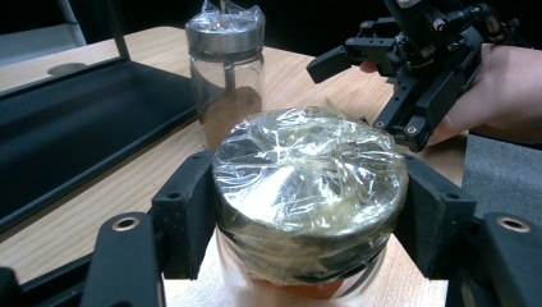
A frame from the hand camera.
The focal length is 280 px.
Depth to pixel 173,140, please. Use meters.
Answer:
0.202 m.
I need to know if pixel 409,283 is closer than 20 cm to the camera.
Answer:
Yes.
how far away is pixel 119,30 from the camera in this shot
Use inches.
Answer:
11.0 in.
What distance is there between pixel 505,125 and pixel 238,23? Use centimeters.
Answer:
16.2 cm.
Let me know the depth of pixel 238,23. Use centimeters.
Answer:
12.8 cm.
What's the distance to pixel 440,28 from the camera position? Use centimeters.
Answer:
12.5 cm.
